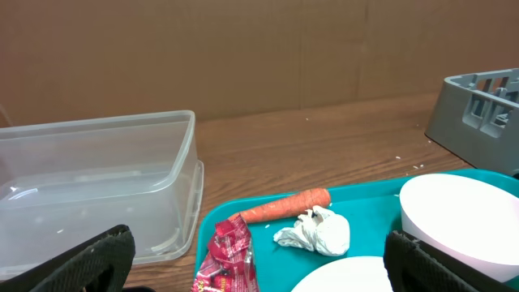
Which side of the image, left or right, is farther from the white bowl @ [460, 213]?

left

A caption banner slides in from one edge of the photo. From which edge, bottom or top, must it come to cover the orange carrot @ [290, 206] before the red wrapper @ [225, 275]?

top

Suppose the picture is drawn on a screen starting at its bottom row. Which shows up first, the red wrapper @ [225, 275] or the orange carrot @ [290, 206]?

the red wrapper

